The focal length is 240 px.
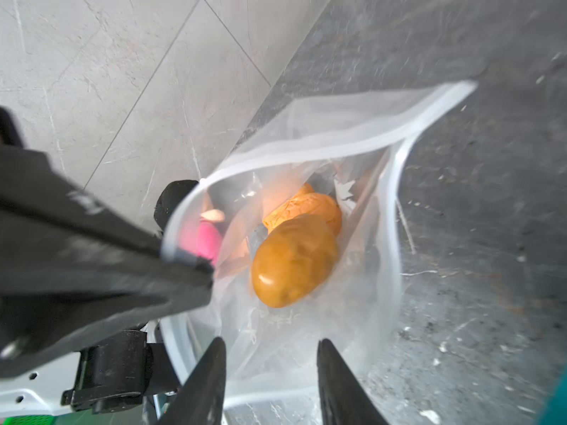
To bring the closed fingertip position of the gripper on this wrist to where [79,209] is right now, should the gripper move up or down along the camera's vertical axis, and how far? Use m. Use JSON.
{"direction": "up", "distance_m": 0.052}

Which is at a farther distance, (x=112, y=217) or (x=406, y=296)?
(x=406, y=296)

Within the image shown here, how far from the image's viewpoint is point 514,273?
0.200 m

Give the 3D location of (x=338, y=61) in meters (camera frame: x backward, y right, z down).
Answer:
(-0.408, 0.091, -0.238)

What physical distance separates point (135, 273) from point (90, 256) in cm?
1.3

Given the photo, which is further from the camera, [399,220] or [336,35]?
[336,35]

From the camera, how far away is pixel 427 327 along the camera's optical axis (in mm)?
220

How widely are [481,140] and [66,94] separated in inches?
23.36

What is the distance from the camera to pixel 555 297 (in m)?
0.184

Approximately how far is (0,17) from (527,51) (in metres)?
0.650

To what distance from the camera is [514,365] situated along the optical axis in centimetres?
18.3

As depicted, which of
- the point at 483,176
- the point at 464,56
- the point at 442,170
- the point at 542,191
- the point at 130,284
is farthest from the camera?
the point at 464,56

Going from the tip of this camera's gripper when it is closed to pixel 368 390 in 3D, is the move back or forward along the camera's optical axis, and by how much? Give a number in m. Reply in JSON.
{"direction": "forward", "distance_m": 0.135}

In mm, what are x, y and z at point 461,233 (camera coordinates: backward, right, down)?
(-229, 165, 18)

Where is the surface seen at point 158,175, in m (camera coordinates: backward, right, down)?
(-0.530, -0.287, -0.079)

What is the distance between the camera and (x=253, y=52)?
0.524m

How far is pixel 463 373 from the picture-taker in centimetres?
19.7

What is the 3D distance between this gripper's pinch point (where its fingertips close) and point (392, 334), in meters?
0.185

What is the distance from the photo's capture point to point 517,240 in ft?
0.675

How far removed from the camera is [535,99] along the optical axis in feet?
0.758

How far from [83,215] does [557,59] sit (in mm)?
378

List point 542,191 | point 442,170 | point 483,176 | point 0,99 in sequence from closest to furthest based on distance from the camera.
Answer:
1. point 542,191
2. point 483,176
3. point 442,170
4. point 0,99

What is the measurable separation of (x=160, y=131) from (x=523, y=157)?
55.8 cm

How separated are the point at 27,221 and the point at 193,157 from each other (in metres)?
0.527

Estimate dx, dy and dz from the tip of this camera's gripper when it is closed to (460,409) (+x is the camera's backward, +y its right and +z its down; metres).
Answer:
(-0.096, 0.141, 0.093)

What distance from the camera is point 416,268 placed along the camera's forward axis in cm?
24.0

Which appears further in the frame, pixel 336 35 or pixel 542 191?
pixel 336 35
